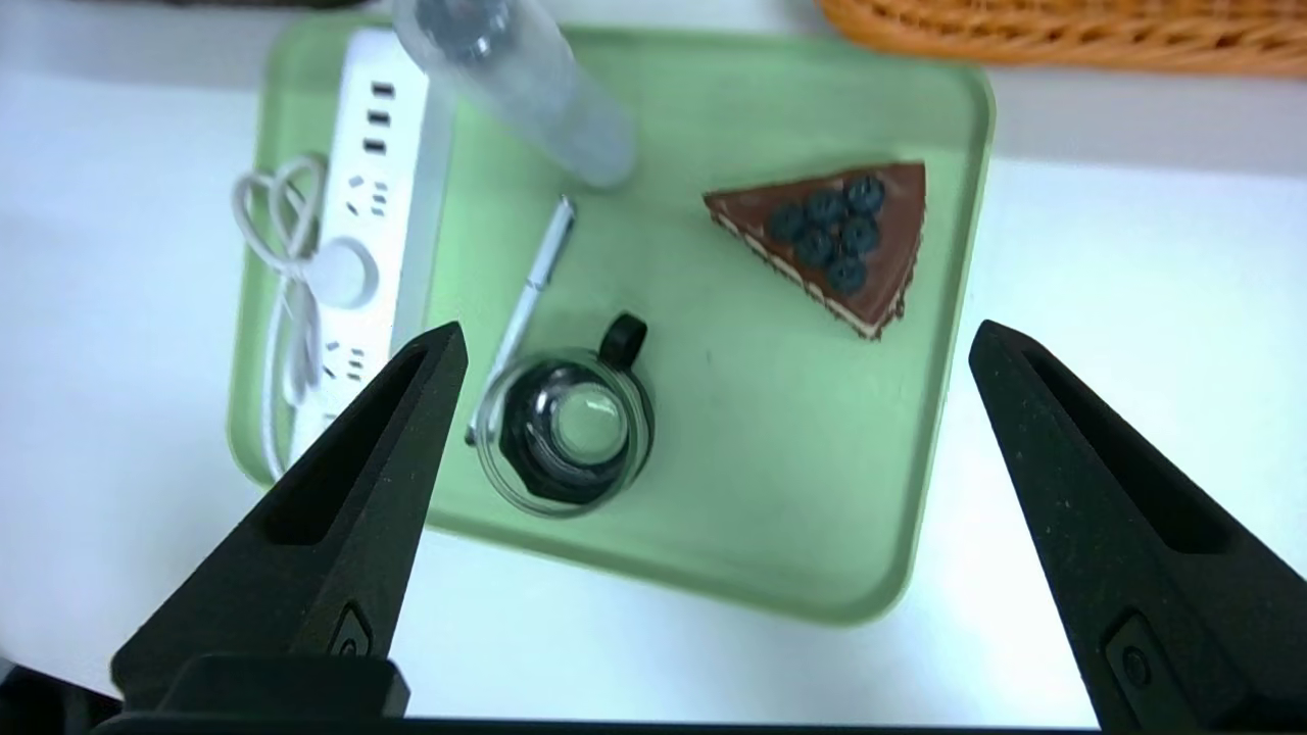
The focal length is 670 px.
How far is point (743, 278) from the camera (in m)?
0.323
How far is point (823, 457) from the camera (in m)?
0.315
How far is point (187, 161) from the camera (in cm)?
40.3
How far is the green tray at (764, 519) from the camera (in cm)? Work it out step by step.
Actual span ~ 26.5 cm
Opposite edges: (436, 262), (950, 352)
Span in the image = sqrt((950 - 436)**2 + (352 - 262)**2) = 522 px
Distance = focal length * actual span / span in the image = 670 * 26.5 / 522 = 34.0 cm
